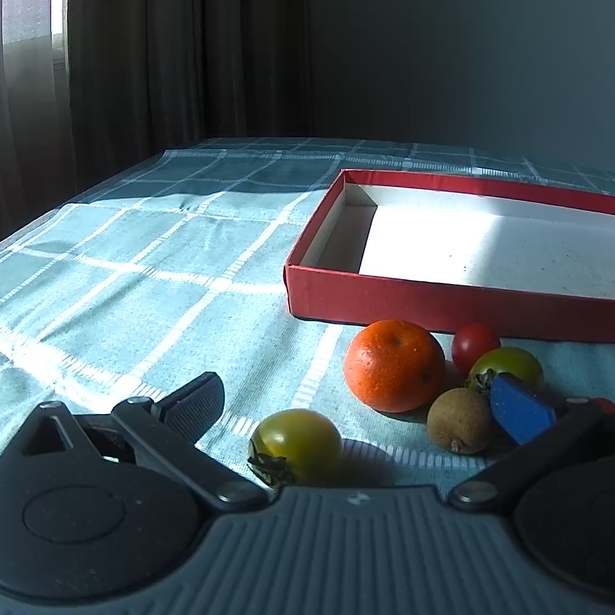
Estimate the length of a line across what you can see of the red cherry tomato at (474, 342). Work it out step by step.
True size: about 2.5 cm
Opposite edges: (452, 361), (490, 329)
Size in pixels = sqrt((490 - 452)^2 + (361 - 329)^2) = 50 px
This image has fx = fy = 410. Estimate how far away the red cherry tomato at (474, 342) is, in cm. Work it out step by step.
Depth = focal length * true size / size in pixels = 410 * 2.5 / 50 = 20.5 cm
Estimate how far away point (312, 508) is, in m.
0.06
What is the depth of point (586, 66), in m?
0.90
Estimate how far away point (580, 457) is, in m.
0.07
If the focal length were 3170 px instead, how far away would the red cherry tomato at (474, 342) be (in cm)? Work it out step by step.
Depth = focal length * true size / size in pixels = 3170 * 2.5 / 50 = 158.5 cm
